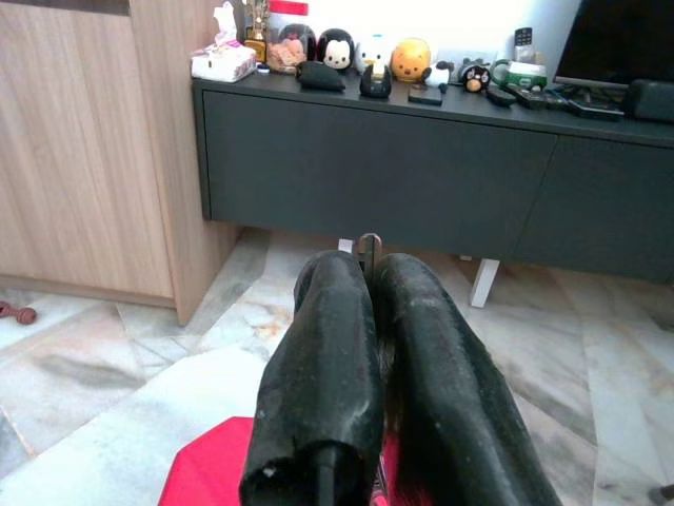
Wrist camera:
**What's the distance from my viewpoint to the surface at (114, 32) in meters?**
0.69

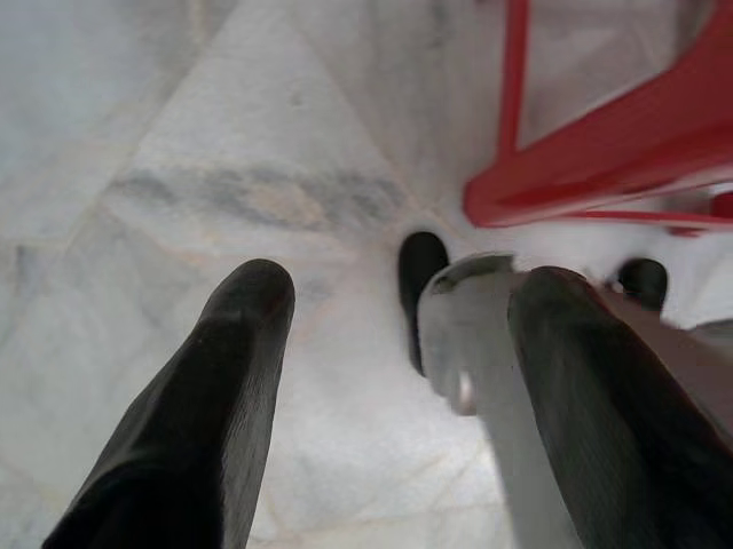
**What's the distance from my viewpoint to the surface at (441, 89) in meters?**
0.61

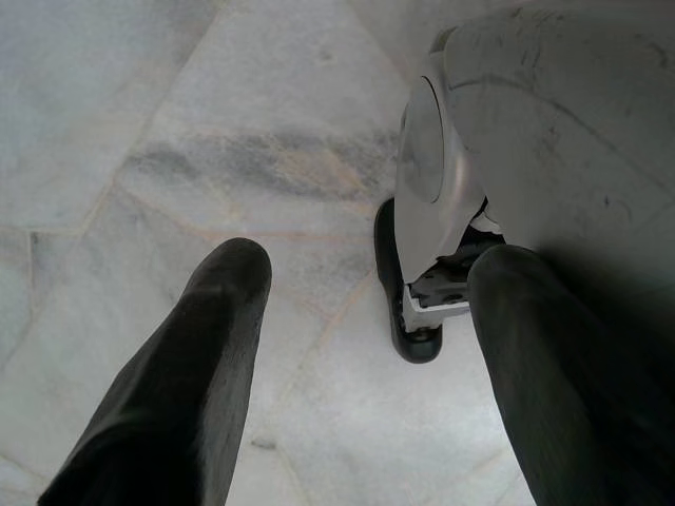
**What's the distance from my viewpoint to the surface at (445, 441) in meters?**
0.55

